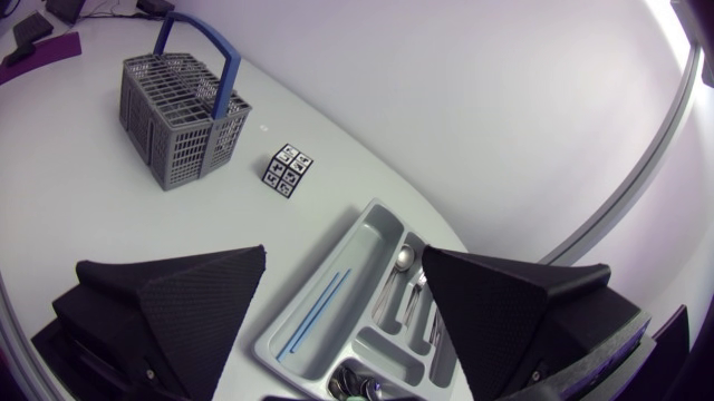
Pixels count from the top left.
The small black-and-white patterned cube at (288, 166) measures 5.9 centimetres across.
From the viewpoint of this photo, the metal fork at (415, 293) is 43.5 centimetres away.
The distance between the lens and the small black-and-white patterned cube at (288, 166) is 41.0 centimetres.
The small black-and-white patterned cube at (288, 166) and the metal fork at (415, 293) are 32.5 centimetres apart.
